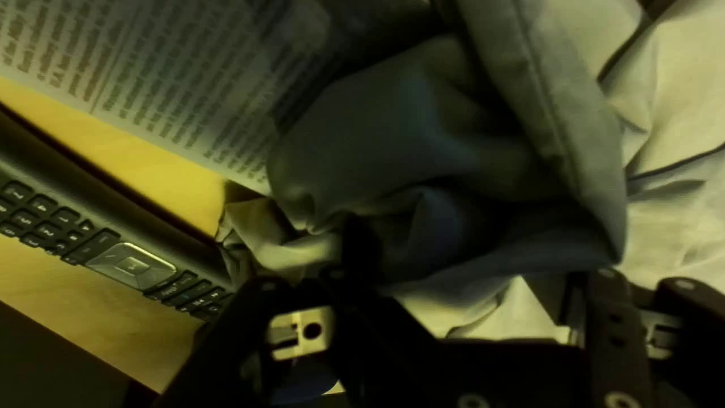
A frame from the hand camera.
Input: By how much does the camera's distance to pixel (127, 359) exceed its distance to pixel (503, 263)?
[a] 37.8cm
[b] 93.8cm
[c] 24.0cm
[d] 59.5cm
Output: c
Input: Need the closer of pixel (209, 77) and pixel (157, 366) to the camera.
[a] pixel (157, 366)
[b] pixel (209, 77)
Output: b
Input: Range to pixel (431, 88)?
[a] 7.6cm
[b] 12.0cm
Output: b
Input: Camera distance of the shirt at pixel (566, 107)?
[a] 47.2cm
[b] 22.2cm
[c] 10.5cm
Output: c
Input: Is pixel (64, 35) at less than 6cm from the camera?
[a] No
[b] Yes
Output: a
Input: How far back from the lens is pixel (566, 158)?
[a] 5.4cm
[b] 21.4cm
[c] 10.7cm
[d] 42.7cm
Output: c
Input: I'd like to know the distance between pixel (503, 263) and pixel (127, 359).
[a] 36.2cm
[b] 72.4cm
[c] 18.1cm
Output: a
